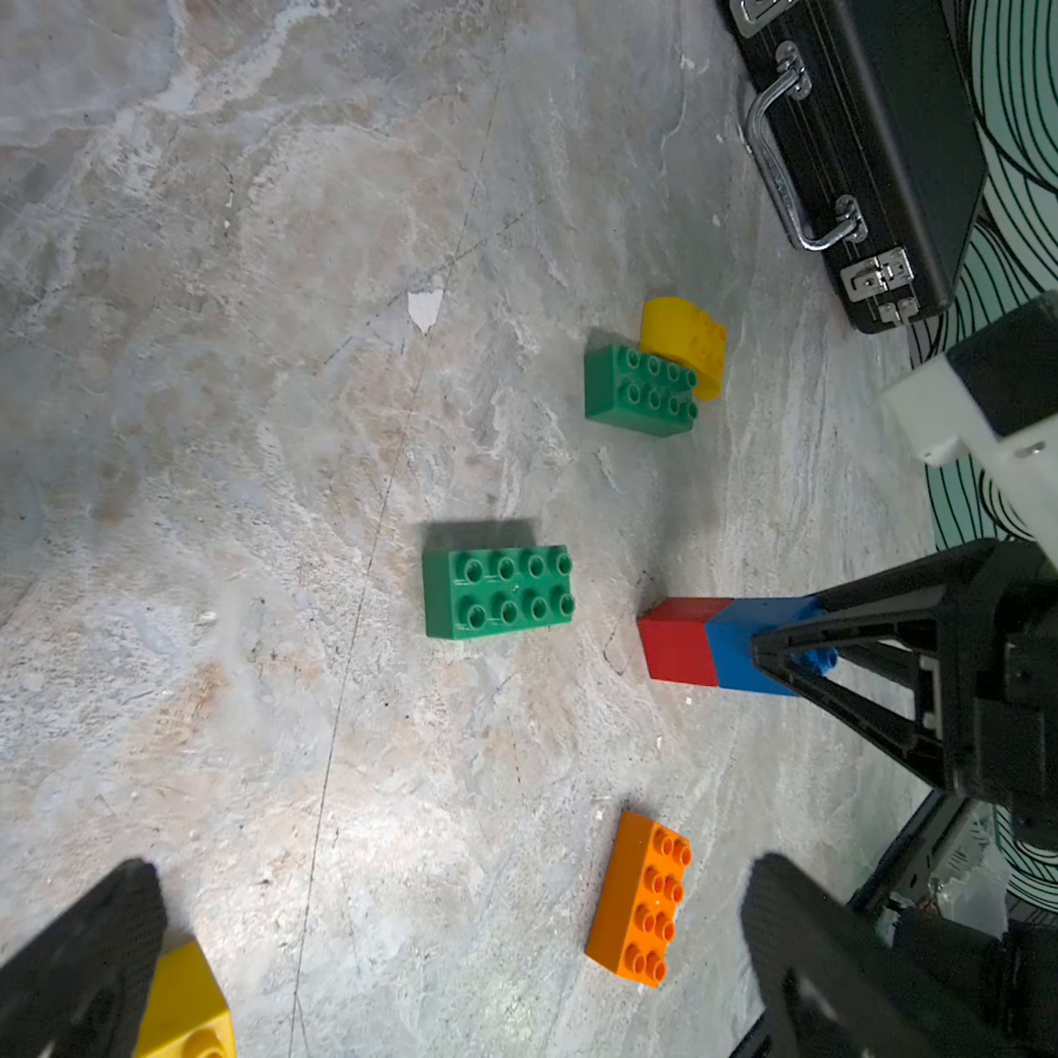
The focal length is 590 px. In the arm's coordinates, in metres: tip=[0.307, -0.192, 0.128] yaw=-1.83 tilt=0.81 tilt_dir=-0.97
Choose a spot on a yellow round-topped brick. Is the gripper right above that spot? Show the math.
Yellow round-topped brick: at (682, 345)
Where the gripper would land: (243, 742)
Gap right in the picture ≈ 0.222 m
Gap up in the picture ≈ 0.173 m
Picture right, in the arm's axes = (cos(yaw), sin(yaw)) = (cos(-1.83), sin(-1.83)) = (-0.256, -0.967)
Picture up, in the arm's axes = (-sin(yaw), cos(yaw)) = (0.967, -0.256)
Move = gap right · picture right + gap up · picture up = 0.222 · (-0.256, -0.967) + 0.173 · (0.967, -0.256) = (0.110, -0.259) m
Goal = tip + move = (0.307, -0.192) + (0.110, -0.259) = (0.417, -0.451) m
Length of the move = √(0.110² + (-0.259)²) = 0.281 m
Lined up (within 0.02 m)? 0.281 ≥ 0.02, so no
